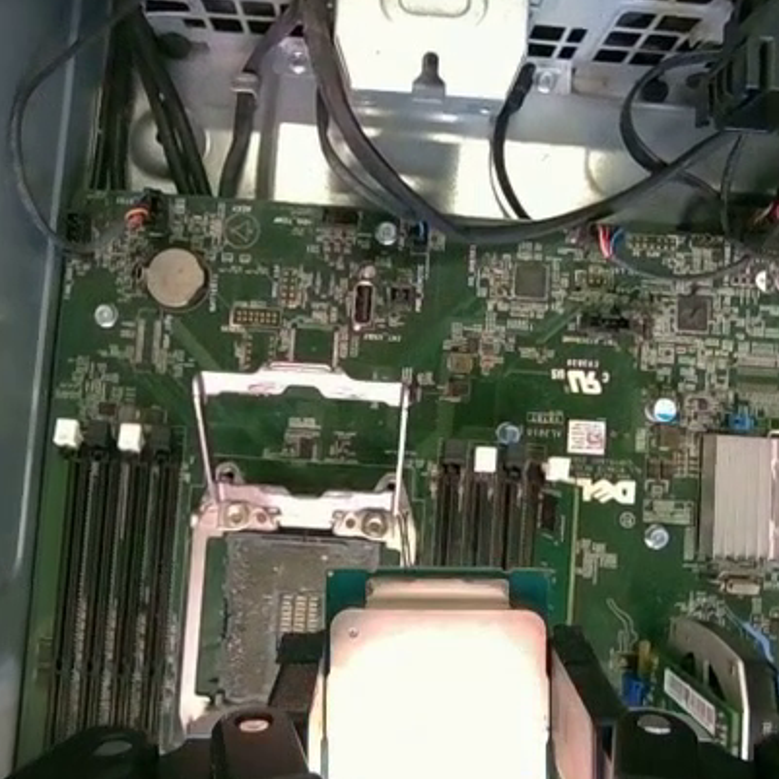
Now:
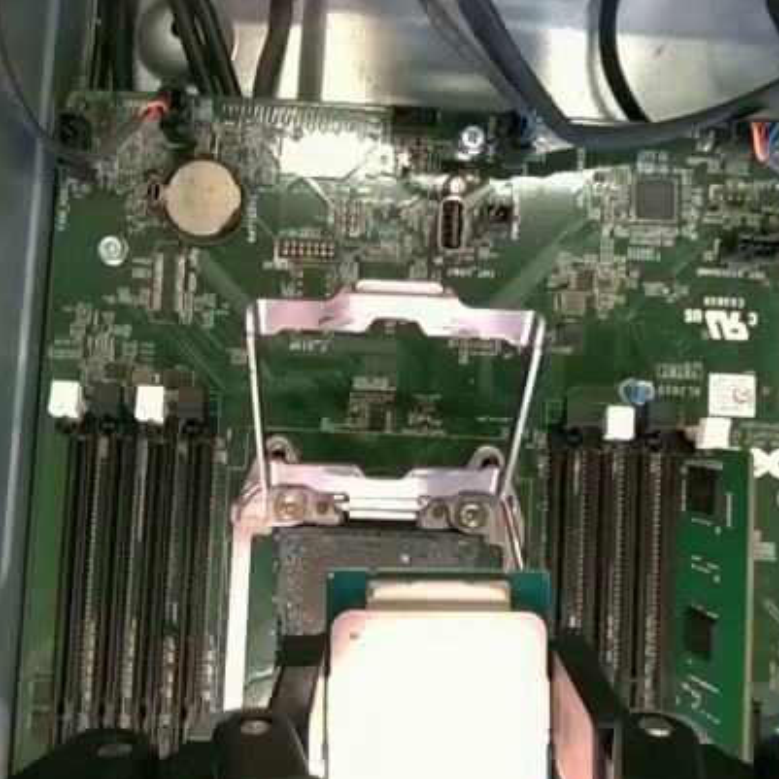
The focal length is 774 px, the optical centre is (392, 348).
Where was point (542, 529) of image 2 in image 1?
[432, 538]
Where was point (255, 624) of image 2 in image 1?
[207, 605]
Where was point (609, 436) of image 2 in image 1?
[477, 469]
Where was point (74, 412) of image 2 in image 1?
[73, 442]
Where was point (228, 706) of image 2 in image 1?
[185, 667]
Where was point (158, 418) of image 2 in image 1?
[135, 448]
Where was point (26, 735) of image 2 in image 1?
[32, 685]
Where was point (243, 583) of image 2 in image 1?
[200, 574]
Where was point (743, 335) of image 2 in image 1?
[597, 389]
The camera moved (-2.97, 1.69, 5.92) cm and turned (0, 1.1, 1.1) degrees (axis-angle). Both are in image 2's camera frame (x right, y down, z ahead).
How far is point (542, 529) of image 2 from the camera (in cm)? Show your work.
In image 1: (432, 538)
Lens distortion: small
With the camera's turn undone = (432, 538) rotated by (0, -1.1, -1.1) degrees = (421, 537)
Disparity in x = 421 - 542 = -121 px
Pixels from centre = 421 - 392 = 29 px
Depth = (focal length * move right - pixels from centre * move ahead) / disparity = (774 * (-2.97) - 29 * 5.92) / (-121) = (-2298.78 - 171.68) / (-121) = -2470.46 / (-121) = 20.4 cm
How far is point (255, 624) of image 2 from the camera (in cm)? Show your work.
In image 1: (207, 605)
Lens distortion: small
With the camera's turn undone = (207, 605) rotated by (0, -1.1, -1.1) degrees = (196, 610)
Disparity in x = 196 - 255 = -59 px
Pixels from centre = 196 - 392 = -196 px
Depth = (focal length * move right - pixels from centre * move ahead) / disparity = (774 * (-2.97) - (-196) * 5.92) / (-59) = (-2298.78 - (-1160.32)) / (-59) = -1138.46 / (-59) = 19.3 cm
